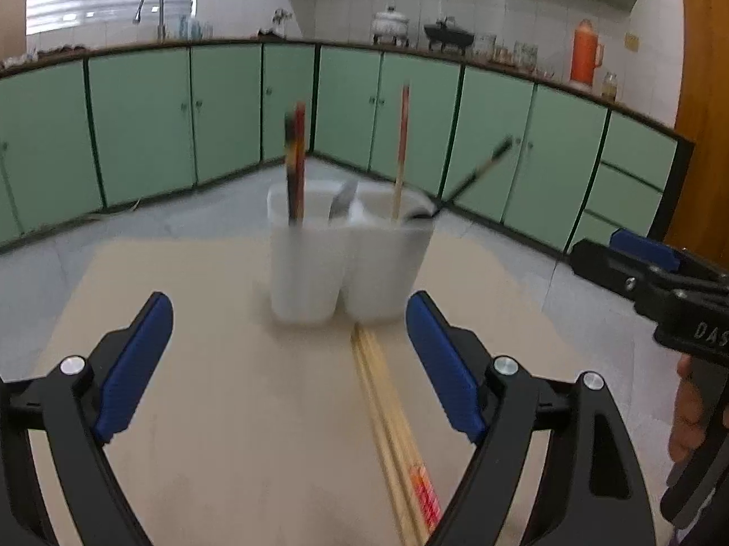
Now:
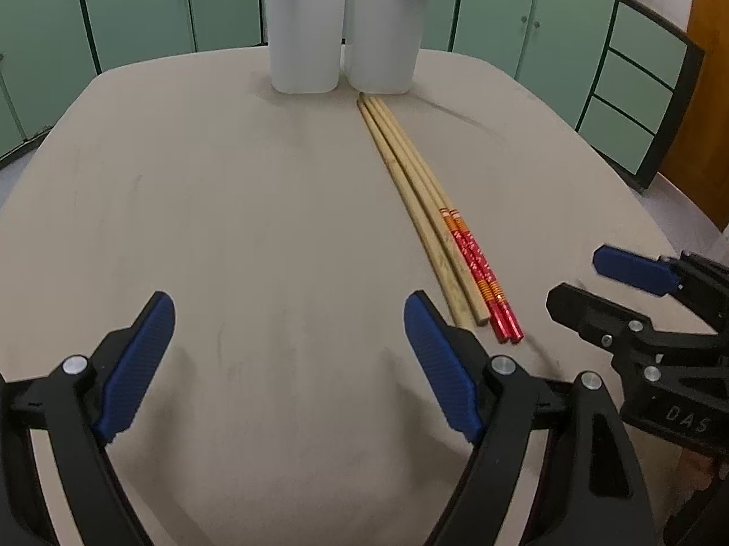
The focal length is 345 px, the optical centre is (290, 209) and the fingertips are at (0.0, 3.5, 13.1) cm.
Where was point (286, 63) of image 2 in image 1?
[286, 301]
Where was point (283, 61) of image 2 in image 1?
[283, 299]
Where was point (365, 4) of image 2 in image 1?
[366, 253]
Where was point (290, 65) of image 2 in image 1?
[289, 303]
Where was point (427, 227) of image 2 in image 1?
[397, 486]
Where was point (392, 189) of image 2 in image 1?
[373, 448]
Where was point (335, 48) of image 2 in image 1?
[334, 291]
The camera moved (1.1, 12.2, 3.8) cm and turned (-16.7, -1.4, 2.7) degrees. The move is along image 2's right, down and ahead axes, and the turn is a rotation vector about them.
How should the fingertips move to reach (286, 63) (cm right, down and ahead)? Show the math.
Same point in image 1: (286, 301)
Lens distortion: too large to triangulate
Depth by eye ≈ 28.7 cm
Right of the camera ≈ -0.4 cm
Down from the camera ≈ -13.0 cm
From the fingertips = (right, down, depth) − fingertips = (-0.4, -13.0, 28.7) − (0.0, 3.5, 13.1) = (-0.4, -16.5, 15.6) cm
Between the fingers? no
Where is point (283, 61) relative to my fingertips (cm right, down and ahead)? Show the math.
Same point in image 1: (283, 299)
Lens distortion: too large to triangulate
Depth by eye ≈ 28.7 cm
Right of the camera ≈ -0.7 cm
Down from the camera ≈ -13.2 cm
From the fingertips = (right, down, depth) − fingertips = (-0.7, -13.2, 28.7) − (0.0, 3.5, 13.1) = (-0.7, -16.7, 15.6) cm
Between the fingers? no
